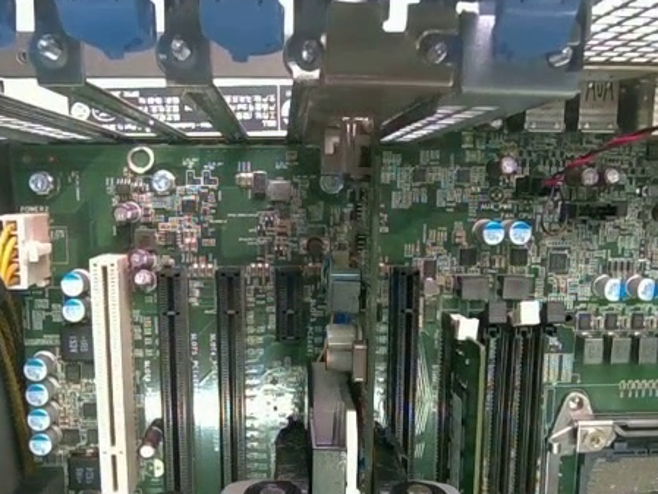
For the motherboard at pixel <265, 217> and the gpu at pixel <333, 459>, which is farther from the camera? Answer: the motherboard
Which is at a greater distance from the camera, the surface at <435, 113> or the surface at <564, 354>? Answer: the surface at <564, 354>
What's the range from the camera to the surface at <62, 453>? Answer: 20.3 cm
Find the depth of the surface at <648, 150>. Answer: 20.7 cm
Camera-to-surface at <264, 406> range? Answer: 20.9 cm
